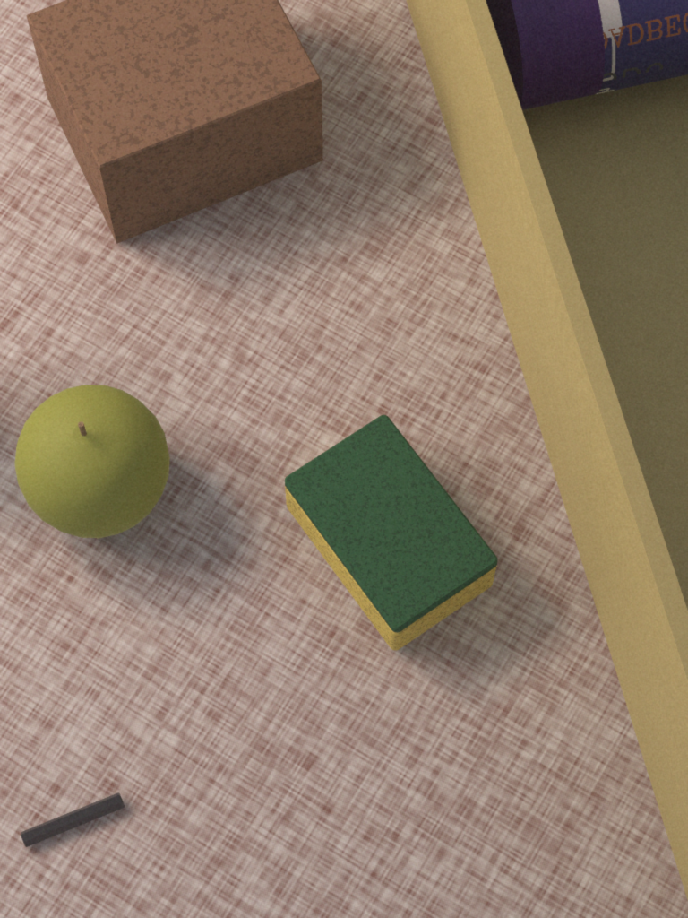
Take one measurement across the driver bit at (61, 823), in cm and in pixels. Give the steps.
Real size ≈ 4.5 cm
Opposite edges: (22, 840), (122, 799)
Size in the image = √((122 - 22)² + (840 - 799)²) = 108 px
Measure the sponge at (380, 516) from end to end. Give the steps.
Real size ≈ 9.0 cm
Opposite edges: (330, 448), (451, 612)
Size in the image = √((451 - 330)² + (612 - 448)²) = 204 px
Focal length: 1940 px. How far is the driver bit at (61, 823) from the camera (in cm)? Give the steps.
Distance = focal length · real size / size in the image = 1940 · 4.5 / 108 = 80.8 cm
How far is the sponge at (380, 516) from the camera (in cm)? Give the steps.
Distance = focal length · real size / size in the image = 1940 · 9.0 / 204 = 85.6 cm
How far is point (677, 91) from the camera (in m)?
0.97
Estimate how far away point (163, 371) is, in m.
0.91
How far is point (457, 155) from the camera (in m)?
0.95
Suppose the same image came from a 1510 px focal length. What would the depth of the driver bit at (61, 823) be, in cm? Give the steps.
Distance = focal length · real size / size in the image = 1510 · 4.5 / 108 = 62.9 cm
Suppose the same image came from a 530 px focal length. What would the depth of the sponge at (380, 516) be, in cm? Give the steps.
Distance = focal length · real size / size in the image = 530 · 9.0 / 204 = 23.4 cm
